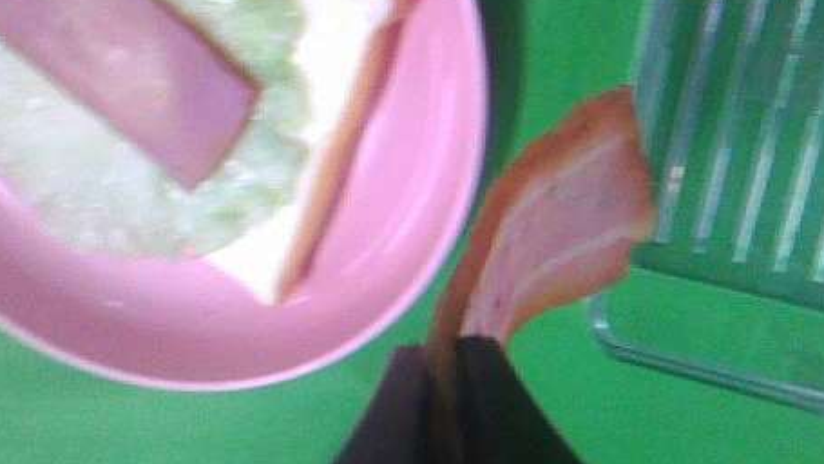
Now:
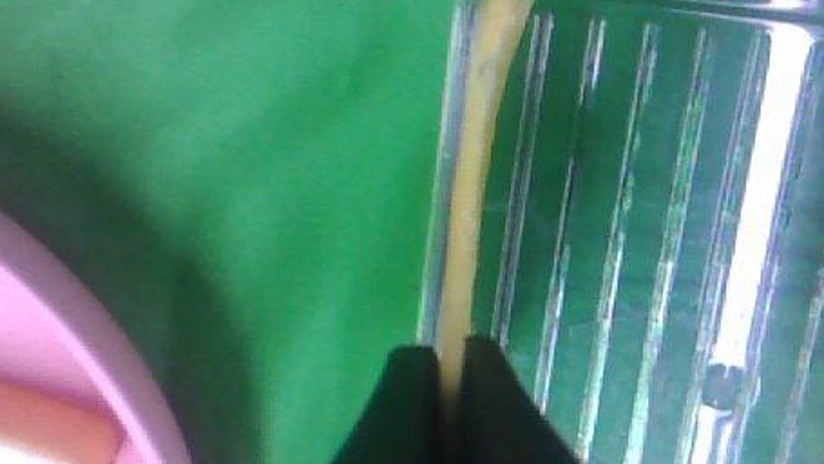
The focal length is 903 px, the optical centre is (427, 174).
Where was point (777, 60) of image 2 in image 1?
out of view
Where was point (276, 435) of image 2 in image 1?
[531, 11]
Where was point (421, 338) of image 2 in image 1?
out of view
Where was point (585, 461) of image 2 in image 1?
[791, 50]
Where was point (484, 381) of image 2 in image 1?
on the gripper
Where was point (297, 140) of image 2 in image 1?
out of view
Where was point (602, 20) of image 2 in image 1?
out of view
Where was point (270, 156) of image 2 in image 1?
out of view
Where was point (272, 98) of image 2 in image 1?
out of view
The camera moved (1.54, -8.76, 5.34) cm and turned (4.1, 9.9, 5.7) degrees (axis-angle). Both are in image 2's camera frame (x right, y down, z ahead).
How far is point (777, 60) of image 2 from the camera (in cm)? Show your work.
Match in image 1: out of view, so can't triangulate
Estimated depth ≈ 18.6 cm
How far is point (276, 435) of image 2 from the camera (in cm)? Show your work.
Match in image 1: (531, 11)
Lens distortion: small
Without the rotation = (531, 11) rotated by (-4.1, -9.9, -5.7) degrees = (361, 76)
Shift in y = 76 - 435 = -359 px
Pixels from centre = 76 - 174 = -98 px
Depth = (focal length × move down - pixels from centre × move ahead) / shift = (903 × (-8.76) - (-98) × 5.34) / (-359) = (-7910.28 - (-523.32)) / (-359) = -7386.96 / (-359) = 20.6 cm
